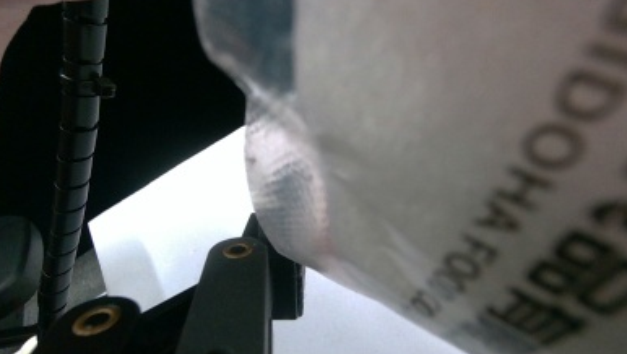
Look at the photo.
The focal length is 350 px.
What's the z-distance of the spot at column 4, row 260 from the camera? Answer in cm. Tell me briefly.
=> Its depth is about 21.2 cm.
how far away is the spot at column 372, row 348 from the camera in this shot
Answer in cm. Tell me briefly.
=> 20.0 cm, roughly.
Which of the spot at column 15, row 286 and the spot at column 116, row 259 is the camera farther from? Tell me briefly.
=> Probably the spot at column 116, row 259.
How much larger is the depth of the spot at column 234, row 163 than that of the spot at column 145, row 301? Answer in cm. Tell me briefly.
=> Roughly 8.5 cm farther from the camera.
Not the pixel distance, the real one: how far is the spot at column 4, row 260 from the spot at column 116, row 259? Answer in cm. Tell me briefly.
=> Estimated: 9.8 cm.
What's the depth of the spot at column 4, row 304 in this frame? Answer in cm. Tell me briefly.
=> Approximately 19.8 cm.
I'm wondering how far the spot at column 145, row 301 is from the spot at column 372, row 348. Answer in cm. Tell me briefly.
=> Straight line: 17.4 cm.
